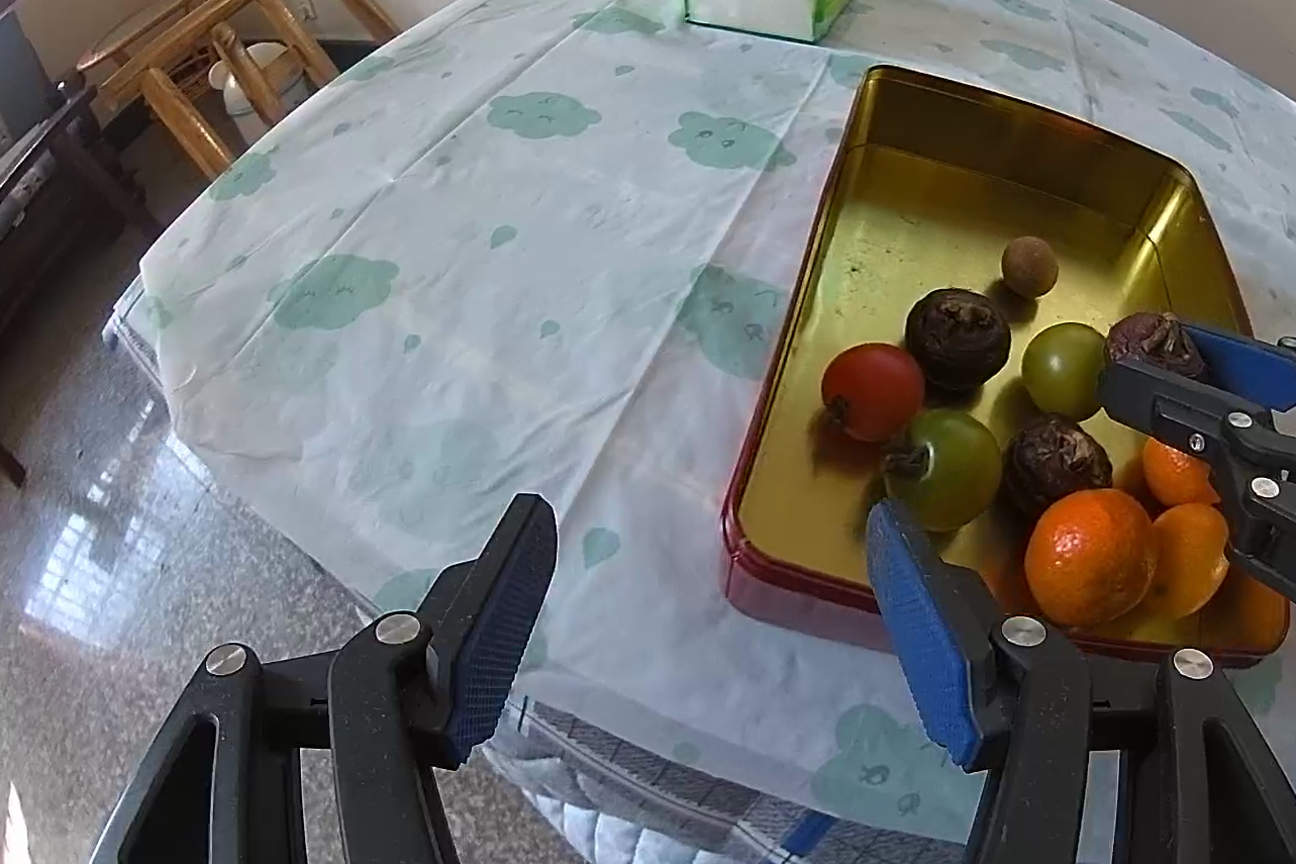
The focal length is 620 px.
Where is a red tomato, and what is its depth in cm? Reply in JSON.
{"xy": [876, 382], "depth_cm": 18.4}
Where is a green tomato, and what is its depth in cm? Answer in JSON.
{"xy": [943, 473], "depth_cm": 16.2}
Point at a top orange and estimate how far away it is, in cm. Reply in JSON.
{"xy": [1179, 478], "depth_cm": 16.1}
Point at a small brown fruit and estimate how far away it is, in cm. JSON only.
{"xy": [1027, 259], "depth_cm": 22.8}
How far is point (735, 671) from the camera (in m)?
0.157
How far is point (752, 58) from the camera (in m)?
0.354
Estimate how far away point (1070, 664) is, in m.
0.064
